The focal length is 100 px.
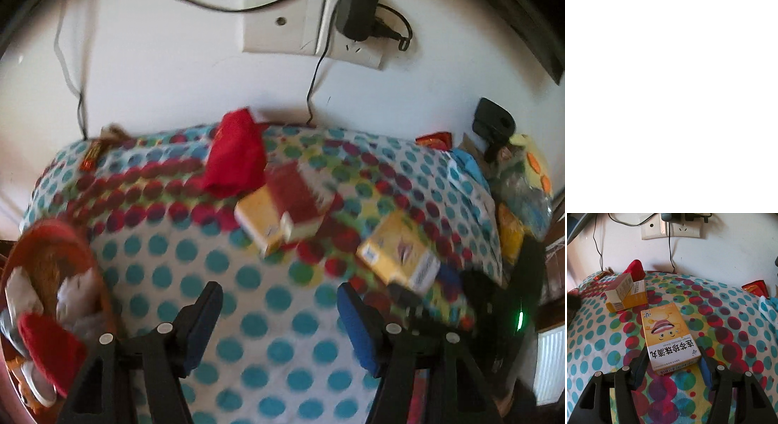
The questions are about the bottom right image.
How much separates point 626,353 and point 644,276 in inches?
9.13

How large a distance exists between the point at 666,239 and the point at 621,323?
9.40 inches

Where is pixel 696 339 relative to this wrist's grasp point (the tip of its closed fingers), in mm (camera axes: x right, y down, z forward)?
(32, -13, 7)

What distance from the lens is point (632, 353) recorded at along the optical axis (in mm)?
125

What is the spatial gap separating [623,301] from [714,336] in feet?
0.555

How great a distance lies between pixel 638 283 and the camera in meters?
0.193

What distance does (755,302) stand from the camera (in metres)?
0.184

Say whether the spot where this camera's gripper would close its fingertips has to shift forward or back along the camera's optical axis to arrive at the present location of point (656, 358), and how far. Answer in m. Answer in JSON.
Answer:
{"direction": "back", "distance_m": 0.037}

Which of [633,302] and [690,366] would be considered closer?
[690,366]

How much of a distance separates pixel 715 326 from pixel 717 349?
1.54 inches

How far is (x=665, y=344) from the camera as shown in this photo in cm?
9.9

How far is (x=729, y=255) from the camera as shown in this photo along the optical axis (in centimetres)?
18.0

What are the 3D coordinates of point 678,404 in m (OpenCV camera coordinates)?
(0.007, 0.094, 0.080)

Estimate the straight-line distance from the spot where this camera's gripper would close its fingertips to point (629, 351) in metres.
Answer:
0.063

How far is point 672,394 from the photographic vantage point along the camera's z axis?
0.291 ft

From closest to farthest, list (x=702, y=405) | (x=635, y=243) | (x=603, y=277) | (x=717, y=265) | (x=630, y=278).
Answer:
(x=702, y=405)
(x=630, y=278)
(x=717, y=265)
(x=635, y=243)
(x=603, y=277)

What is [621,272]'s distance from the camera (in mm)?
348

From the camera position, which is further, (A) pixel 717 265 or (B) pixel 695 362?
(A) pixel 717 265

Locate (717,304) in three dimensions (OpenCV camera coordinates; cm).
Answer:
(8.9, -2.8, 18.1)

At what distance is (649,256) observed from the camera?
26.3 cm

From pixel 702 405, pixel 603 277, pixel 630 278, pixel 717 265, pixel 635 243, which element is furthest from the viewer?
pixel 603 277

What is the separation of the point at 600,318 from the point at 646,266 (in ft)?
0.727

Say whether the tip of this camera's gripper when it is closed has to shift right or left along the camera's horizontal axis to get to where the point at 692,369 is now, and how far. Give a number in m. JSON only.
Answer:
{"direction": "right", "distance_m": 0.022}

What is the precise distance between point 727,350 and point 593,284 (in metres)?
0.494

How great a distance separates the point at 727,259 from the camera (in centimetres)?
18.9

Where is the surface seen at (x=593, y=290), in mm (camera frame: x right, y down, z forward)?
(-301, -113, 282)

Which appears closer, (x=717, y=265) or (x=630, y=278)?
(x=630, y=278)
